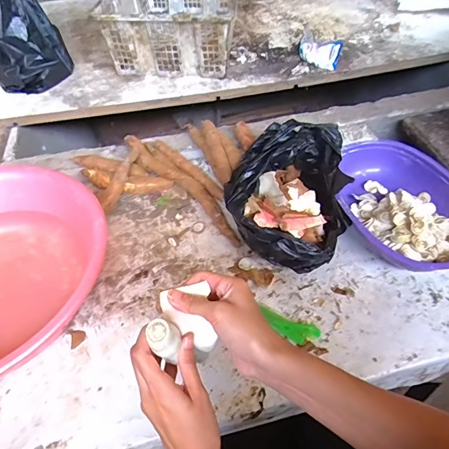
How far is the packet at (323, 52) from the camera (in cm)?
99.4
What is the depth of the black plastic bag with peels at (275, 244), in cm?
67.6
